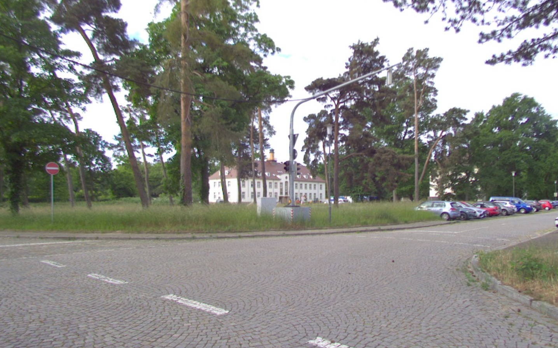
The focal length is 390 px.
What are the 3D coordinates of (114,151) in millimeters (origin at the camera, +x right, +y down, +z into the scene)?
(-26665, -3580, 65333)

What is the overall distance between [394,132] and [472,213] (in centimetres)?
4887

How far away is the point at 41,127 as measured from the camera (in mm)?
21520

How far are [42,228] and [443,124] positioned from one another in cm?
7059

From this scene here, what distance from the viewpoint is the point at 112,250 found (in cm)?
1325

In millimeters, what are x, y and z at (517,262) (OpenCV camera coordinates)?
(4734, 1699, 7418)

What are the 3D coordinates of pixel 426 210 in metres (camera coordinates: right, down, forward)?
(10.81, 2.56, 27.85)

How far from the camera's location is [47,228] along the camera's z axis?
19.5 meters

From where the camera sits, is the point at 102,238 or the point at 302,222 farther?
the point at 302,222

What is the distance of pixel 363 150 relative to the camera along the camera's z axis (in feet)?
115

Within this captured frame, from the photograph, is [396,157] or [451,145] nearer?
[396,157]

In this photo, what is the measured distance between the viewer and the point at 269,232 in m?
18.8

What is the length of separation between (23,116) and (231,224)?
11.9m

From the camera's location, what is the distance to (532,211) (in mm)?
44499

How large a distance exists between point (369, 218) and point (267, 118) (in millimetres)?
40816

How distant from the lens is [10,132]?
77.1ft

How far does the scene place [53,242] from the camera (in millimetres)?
16705

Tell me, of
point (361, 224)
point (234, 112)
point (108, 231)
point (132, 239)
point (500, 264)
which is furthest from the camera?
point (234, 112)

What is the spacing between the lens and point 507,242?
1450 centimetres

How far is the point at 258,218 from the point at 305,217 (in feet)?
7.90

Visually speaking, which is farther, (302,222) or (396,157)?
(396,157)

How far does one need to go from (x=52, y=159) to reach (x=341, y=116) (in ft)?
72.8

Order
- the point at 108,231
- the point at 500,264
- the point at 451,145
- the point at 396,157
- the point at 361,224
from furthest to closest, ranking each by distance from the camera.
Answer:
the point at 451,145 → the point at 396,157 → the point at 361,224 → the point at 108,231 → the point at 500,264
